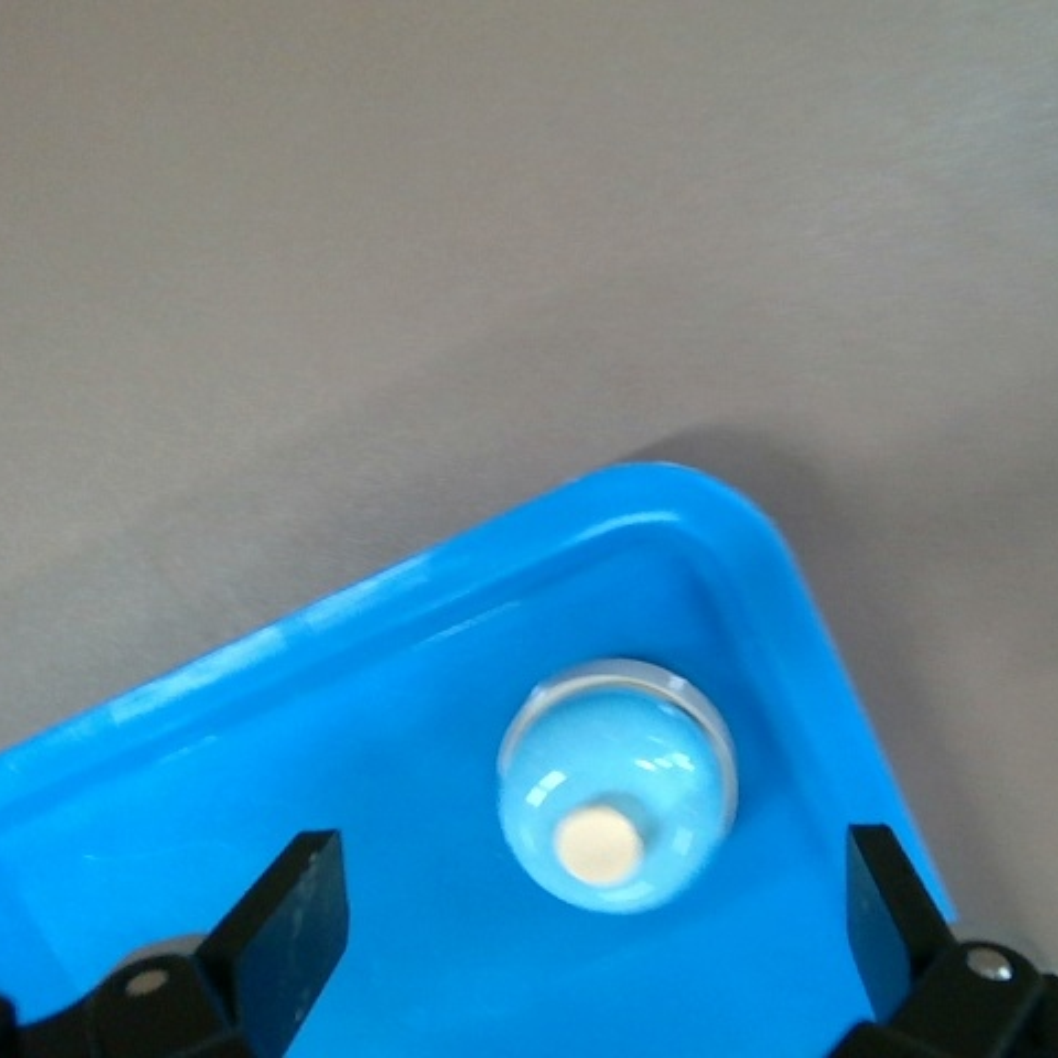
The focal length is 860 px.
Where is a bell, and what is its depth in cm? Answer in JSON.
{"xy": [613, 785], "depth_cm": 20.7}
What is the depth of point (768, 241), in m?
0.215
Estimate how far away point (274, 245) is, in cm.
22.9
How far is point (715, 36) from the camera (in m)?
0.207
